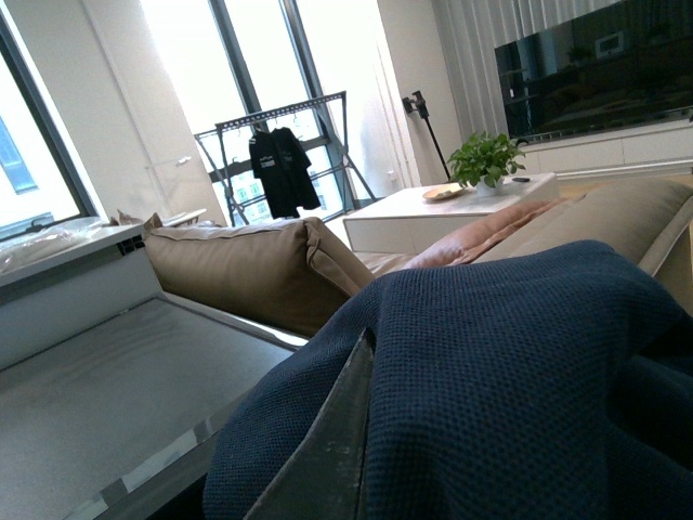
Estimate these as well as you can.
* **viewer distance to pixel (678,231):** 784 mm
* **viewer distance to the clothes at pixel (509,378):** 66 mm
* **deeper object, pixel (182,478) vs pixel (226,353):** Pixel (226,353)
